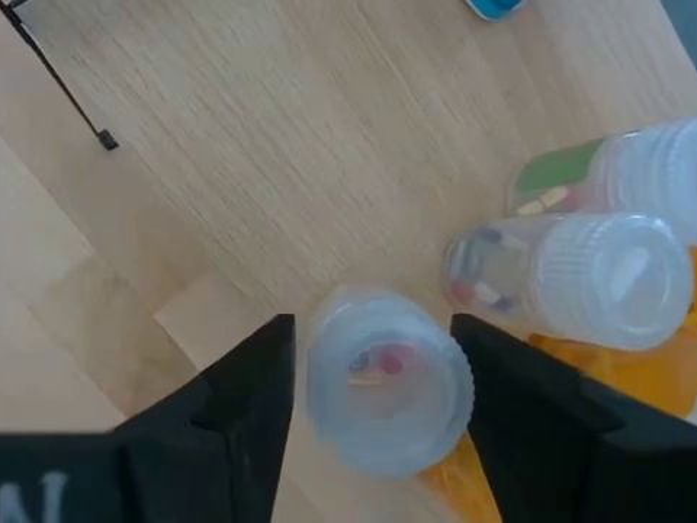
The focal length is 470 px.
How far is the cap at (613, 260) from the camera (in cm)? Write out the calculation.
Actual size ≈ 2.9 cm
Edge pixels: (608, 345), (617, 214)
Size in pixels = sqrt((617 - 608)^2 + (345 - 214)^2) = 131 px
Depth = focal length * actual size / size in pixels = 470 * 2.9 / 131 = 10.4 cm
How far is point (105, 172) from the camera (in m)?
0.266
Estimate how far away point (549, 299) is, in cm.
11.1
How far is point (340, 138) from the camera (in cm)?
14.9
